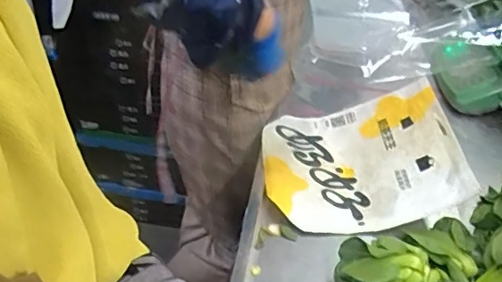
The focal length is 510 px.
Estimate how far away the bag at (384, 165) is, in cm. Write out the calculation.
Opposite edges: (265, 192), (457, 138)
Actual size ≈ 31.7 cm
Size in pixels = √((457 − 265)² + (192 − 138)²) = 199 px
Depth = focal length × actual size / size in pixels = 510 × 31.7 / 199 = 81.2 cm
